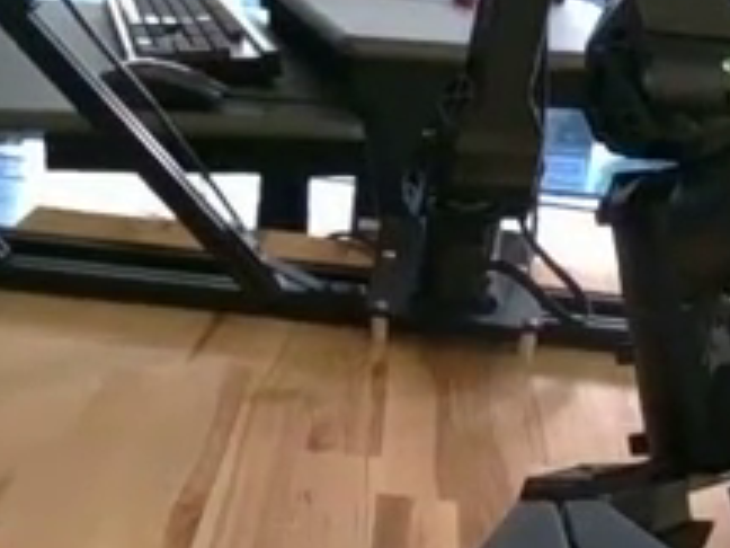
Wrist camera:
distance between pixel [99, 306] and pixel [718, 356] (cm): 48.4
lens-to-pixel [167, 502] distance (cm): 57.2
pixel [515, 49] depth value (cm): 69.6
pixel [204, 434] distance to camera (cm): 63.8
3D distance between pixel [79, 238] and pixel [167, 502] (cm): 34.9
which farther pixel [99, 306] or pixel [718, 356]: pixel [99, 306]
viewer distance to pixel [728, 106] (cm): 44.4
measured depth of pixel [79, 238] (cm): 86.8
